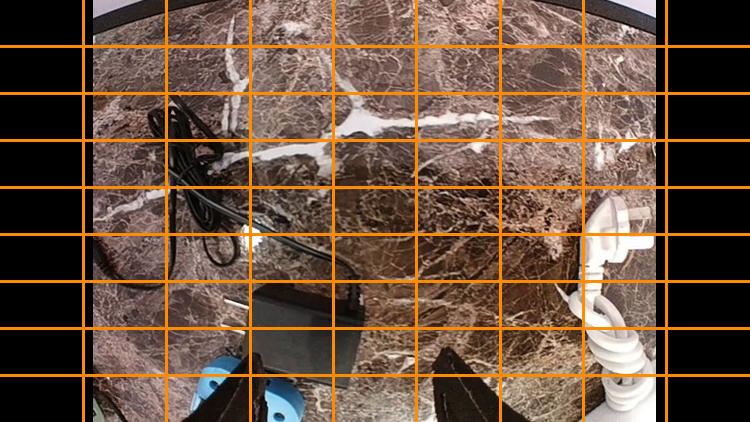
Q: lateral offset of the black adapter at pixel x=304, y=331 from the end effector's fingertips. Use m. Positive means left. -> 0.02
